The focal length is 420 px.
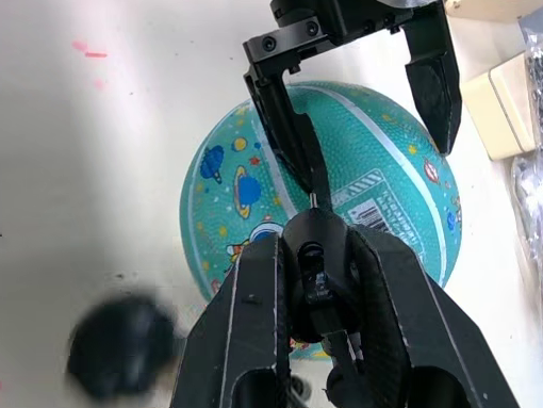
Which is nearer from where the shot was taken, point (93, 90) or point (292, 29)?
point (292, 29)

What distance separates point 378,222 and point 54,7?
10.18 inches

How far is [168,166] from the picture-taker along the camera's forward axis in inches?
11.80

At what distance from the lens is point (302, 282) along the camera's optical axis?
0.08m

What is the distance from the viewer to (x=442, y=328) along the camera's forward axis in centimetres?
6.3

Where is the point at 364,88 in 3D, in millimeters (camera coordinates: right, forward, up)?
(48, 216, 59)

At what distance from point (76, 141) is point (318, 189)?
17.9 centimetres

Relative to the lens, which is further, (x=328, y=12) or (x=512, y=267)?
(x=512, y=267)

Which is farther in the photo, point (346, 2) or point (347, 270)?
point (346, 2)

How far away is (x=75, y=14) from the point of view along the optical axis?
0.949ft

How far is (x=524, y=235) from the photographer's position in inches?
20.02

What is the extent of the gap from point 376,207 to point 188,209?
0.314 ft

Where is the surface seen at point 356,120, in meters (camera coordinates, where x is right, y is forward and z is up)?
(0.039, 0.195, 0.038)

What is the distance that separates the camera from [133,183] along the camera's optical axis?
0.29 metres

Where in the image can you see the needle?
(314, 200)

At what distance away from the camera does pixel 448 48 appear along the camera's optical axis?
0.19 meters

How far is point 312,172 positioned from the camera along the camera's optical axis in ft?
0.59

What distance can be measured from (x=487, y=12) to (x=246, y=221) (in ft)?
1.73
